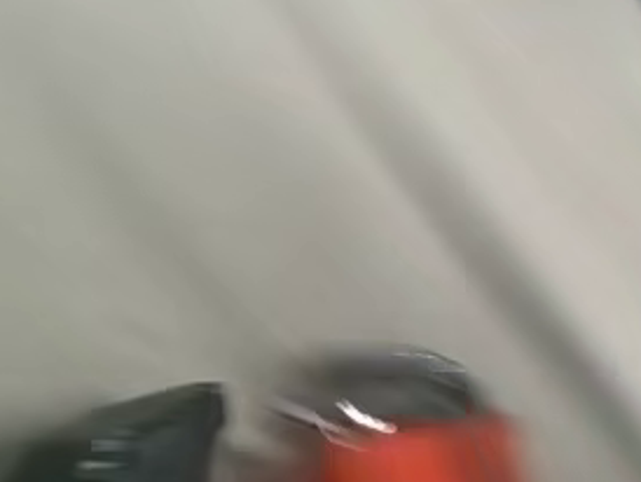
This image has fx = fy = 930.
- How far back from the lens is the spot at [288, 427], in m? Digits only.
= 0.114
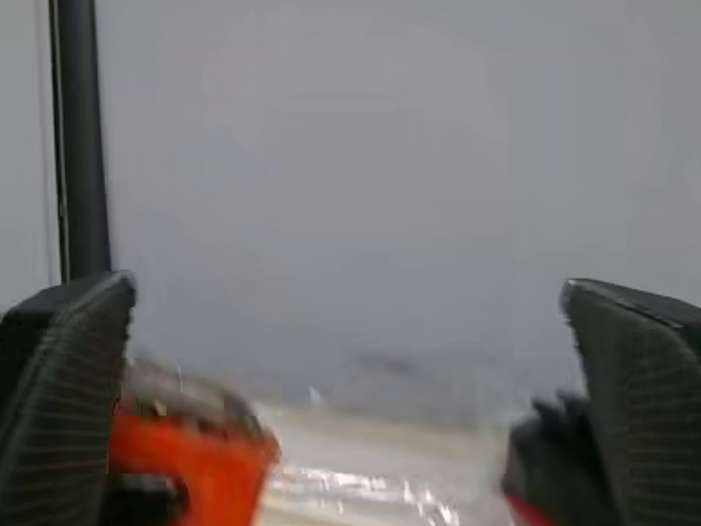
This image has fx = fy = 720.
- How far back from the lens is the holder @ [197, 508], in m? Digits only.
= 0.131
